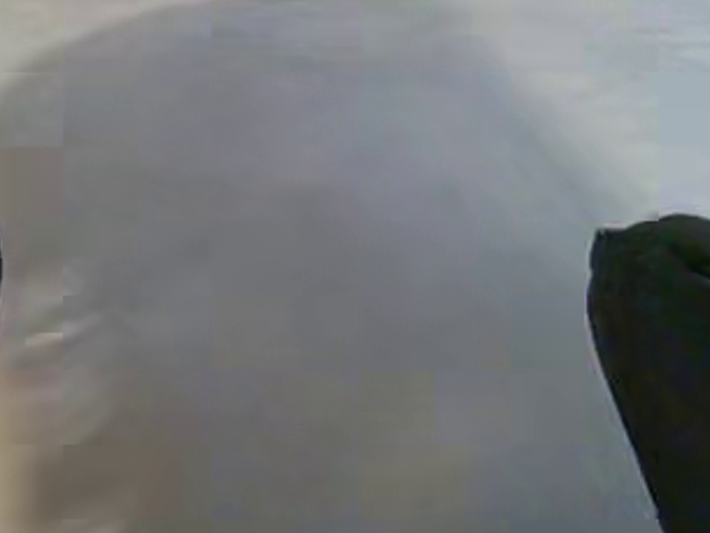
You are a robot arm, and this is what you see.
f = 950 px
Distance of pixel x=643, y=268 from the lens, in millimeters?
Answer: Looks like 98 mm.
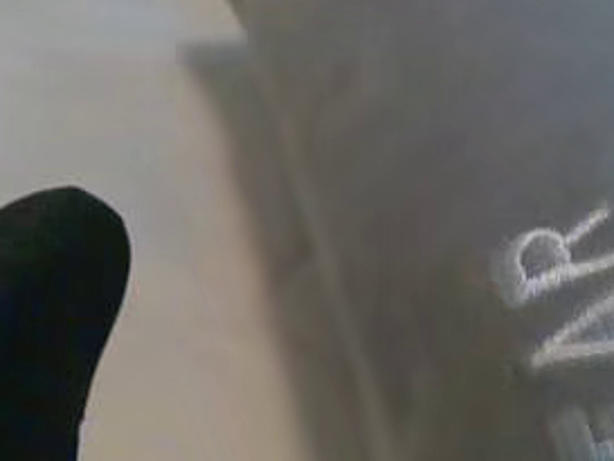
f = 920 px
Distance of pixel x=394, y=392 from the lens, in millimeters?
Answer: Looks like 195 mm.
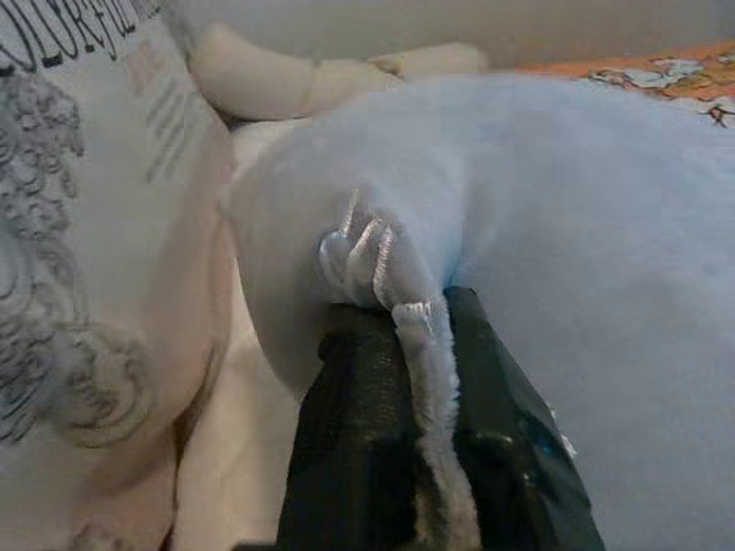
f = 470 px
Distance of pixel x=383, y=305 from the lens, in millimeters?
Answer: Looks like 72 mm.
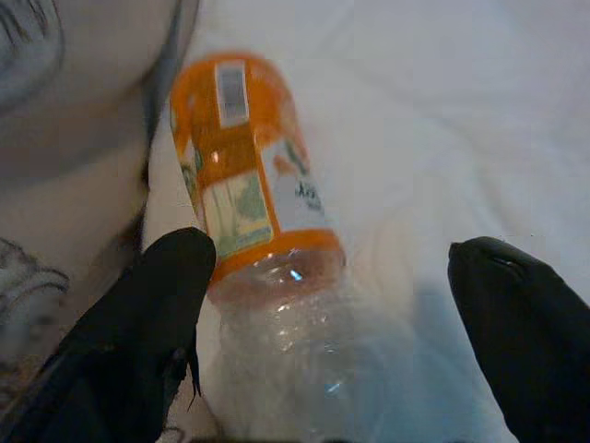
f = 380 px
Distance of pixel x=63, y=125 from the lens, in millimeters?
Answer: Looks like 165 mm.
